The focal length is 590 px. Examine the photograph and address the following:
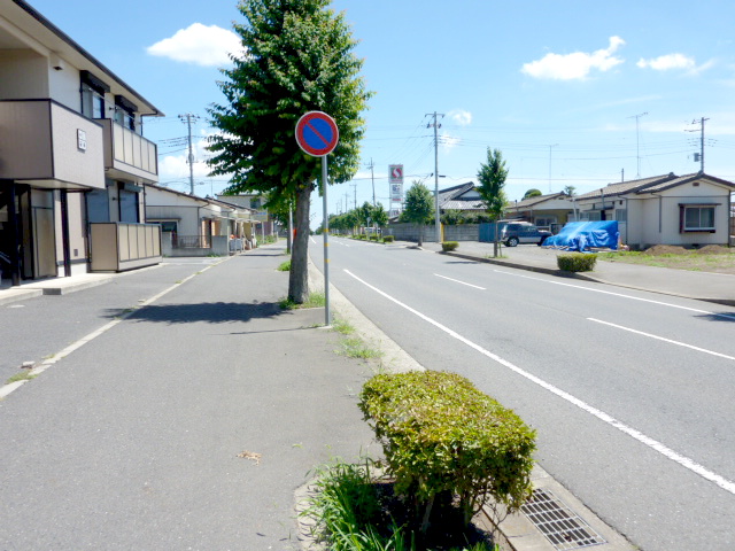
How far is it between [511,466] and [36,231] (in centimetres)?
1717

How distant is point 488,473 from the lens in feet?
9.79

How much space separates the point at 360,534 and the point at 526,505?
4.15ft

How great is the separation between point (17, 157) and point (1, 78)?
390cm

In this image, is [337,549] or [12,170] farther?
[12,170]

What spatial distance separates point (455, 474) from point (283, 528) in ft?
3.67

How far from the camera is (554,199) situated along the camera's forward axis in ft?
187

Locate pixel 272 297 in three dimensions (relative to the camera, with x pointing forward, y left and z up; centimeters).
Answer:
(1390, 222, -53)

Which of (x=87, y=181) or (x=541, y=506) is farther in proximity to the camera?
(x=87, y=181)

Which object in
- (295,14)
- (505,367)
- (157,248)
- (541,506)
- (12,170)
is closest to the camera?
(541,506)

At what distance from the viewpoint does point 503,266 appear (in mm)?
28031

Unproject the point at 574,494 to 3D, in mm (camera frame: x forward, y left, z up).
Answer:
(4008, -1403, -1481)

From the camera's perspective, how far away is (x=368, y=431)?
4.93 meters

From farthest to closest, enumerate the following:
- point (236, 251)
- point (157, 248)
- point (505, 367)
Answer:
point (236, 251) > point (157, 248) > point (505, 367)

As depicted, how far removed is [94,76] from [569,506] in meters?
21.1

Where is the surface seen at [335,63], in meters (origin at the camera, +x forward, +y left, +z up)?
(11.27, 0.60, 4.03)

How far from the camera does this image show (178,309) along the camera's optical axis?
12.0m

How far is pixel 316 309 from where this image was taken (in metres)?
11.1

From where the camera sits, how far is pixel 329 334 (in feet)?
30.1

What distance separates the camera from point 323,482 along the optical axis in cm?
375

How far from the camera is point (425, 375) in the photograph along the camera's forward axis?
4.12 m

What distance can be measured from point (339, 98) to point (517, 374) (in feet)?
21.0

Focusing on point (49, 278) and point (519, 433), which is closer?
point (519, 433)
